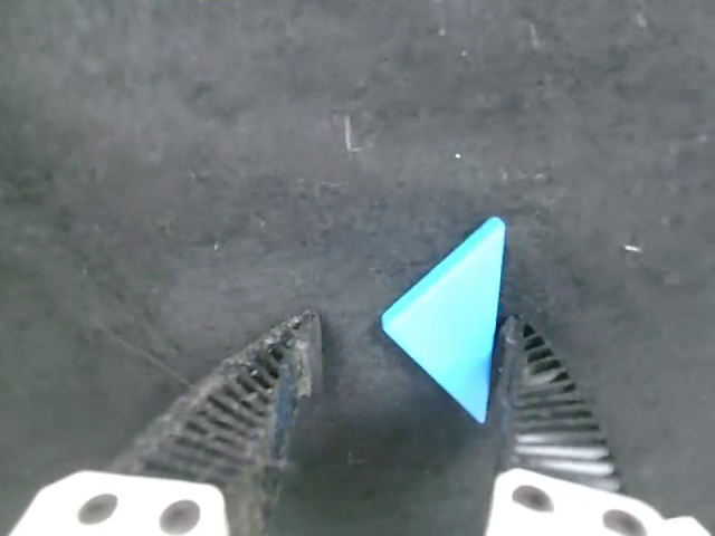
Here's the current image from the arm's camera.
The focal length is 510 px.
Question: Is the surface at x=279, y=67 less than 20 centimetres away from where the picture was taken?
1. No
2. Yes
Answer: 2

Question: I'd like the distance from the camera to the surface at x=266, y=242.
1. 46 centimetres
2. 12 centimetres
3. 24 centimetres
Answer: 2

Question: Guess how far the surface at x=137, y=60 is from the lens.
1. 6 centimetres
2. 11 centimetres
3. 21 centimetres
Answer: 2

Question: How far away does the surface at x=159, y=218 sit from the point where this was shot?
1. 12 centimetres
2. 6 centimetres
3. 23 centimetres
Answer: 1

